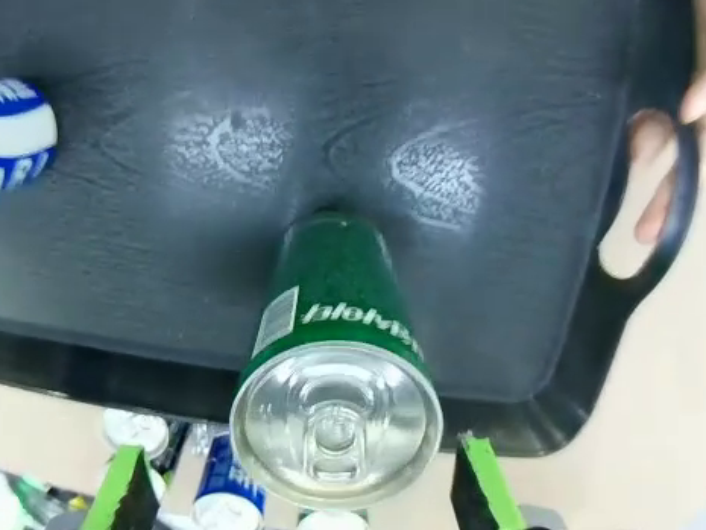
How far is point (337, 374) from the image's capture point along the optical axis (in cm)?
17.6

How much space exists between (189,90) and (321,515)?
0.283m

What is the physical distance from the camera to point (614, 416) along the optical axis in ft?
1.671

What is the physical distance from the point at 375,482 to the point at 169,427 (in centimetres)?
21.4

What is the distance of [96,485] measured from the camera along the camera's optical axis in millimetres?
518

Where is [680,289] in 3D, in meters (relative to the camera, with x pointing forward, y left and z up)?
(0.465, -0.314, -0.021)

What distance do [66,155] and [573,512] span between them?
60.3 centimetres

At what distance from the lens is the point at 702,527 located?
1.552 metres

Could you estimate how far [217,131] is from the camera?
0.291 meters

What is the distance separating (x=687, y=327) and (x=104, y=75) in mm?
539

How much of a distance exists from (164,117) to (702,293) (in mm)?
494

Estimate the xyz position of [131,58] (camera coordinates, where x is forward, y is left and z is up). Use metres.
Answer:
(0.273, 0.120, 0.115)

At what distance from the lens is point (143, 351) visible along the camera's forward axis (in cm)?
33.4

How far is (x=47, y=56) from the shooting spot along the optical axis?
0.871 ft

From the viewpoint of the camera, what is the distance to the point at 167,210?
0.304 meters

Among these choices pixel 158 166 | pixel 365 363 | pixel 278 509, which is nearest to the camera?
pixel 365 363

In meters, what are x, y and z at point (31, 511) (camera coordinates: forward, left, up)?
(0.680, 0.484, -0.373)

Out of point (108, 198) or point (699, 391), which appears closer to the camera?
point (108, 198)

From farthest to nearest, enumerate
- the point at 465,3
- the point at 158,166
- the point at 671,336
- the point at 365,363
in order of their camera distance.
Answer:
the point at 671,336 > the point at 158,166 > the point at 465,3 > the point at 365,363

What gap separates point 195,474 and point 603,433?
0.421 metres

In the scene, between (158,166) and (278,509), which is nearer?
(158,166)

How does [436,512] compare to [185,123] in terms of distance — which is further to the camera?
[436,512]

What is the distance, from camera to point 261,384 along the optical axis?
6.77 inches
